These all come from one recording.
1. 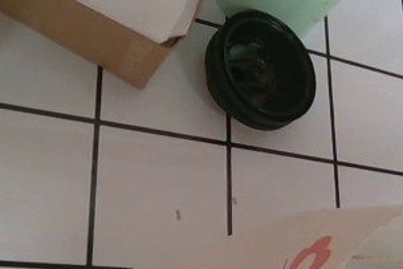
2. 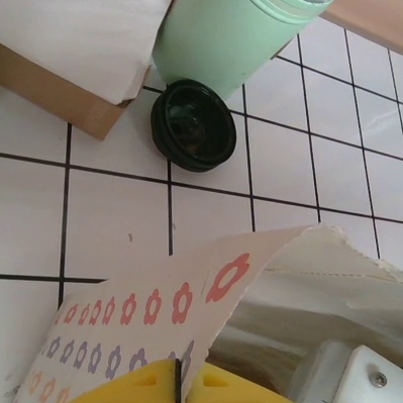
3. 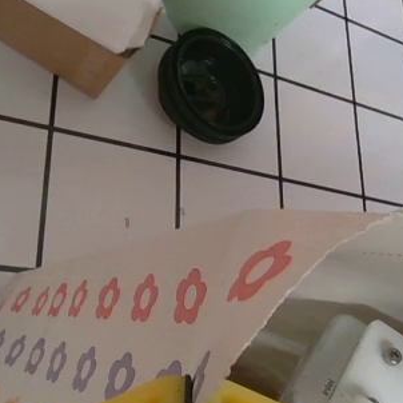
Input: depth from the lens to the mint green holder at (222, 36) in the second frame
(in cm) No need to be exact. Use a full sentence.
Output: Seen from the camera, the mint green holder at (222, 36) in the second frame lies at a depth of 35 centimetres.
